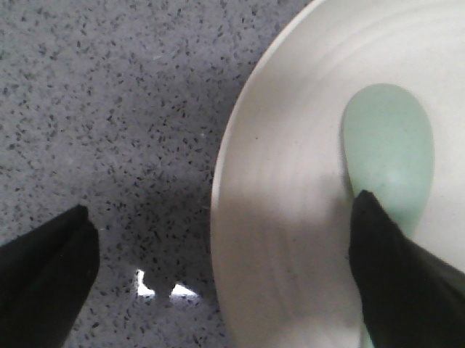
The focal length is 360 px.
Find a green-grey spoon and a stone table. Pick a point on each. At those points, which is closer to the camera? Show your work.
Green-grey spoon: at (389, 156), depth ≈ 14.5 cm
Stone table: at (109, 109), depth ≈ 17.1 cm
Comparison: 14.5 < 17.1
Answer: green-grey spoon
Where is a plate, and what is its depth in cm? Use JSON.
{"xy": [290, 218], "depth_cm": 15.2}
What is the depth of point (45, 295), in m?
0.072
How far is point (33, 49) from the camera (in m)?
0.177
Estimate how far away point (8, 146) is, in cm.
17.1
